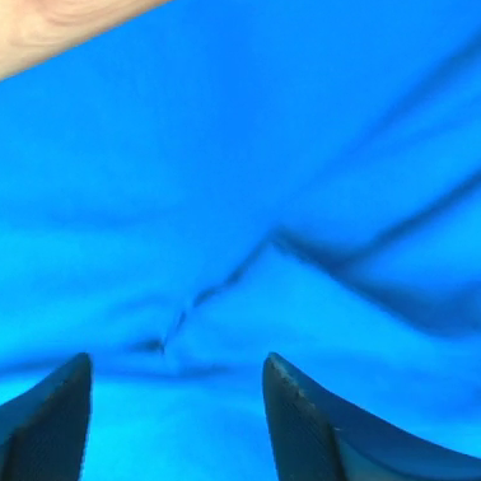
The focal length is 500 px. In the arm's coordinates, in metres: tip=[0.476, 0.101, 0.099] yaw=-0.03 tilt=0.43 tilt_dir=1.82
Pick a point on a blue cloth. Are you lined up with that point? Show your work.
Blue cloth: pixel (344, 186)
Spot straight below the gripper: (199, 276)
Error right in the picture ≈ 0.055 m
Error up in the picture ≈ 0.041 m
Picture right, in the arm's axes = (cos(yaw), sin(yaw)) = (cos(-0.03), sin(-0.03)) = (1.000, -0.030)
Picture up, in the arm's axes = (-sin(yaw), cos(yaw)) = (0.030, 1.000)
Move = error right · picture right + error up · picture up = 0.055 · (1.000, -0.030) + 0.041 · (0.030, 1.000) = (0.056, 0.039) m
Goal = tip + move = (0.476, 0.101) + (0.056, 0.039) = (0.532, 0.140) m
Distance to move = √(0.056² + 0.039²) = 0.068 m
Lined up (within 0.02 m)? 0.068 ≥ 0.02, so no
